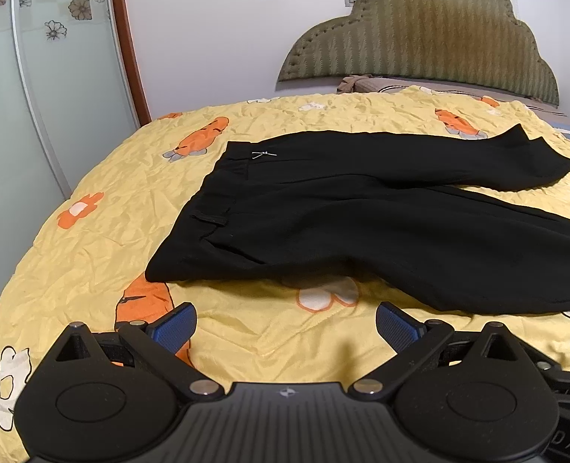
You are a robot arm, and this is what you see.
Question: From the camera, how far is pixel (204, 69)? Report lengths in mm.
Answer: 1144 millimetres

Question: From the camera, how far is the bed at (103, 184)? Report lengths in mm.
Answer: 410 millimetres

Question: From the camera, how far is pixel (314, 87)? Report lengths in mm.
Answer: 1224 millimetres

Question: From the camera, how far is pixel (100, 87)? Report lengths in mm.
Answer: 878 millimetres

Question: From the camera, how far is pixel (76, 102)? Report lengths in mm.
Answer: 726 millimetres

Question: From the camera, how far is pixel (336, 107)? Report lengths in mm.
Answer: 580 millimetres

